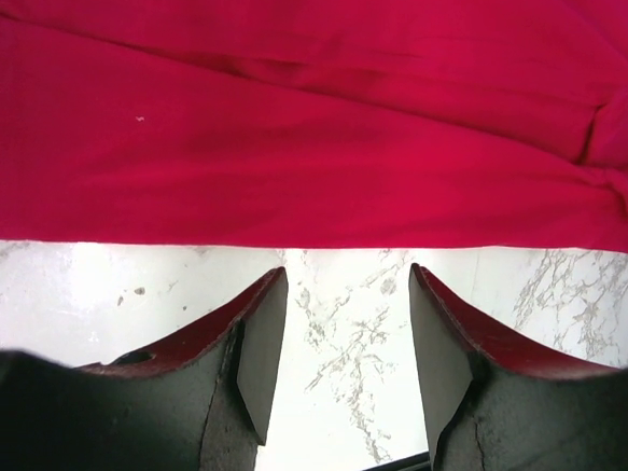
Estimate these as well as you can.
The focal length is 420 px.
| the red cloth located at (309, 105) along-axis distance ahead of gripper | 5.1 inches |
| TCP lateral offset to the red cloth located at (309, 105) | 0.9 inches left |
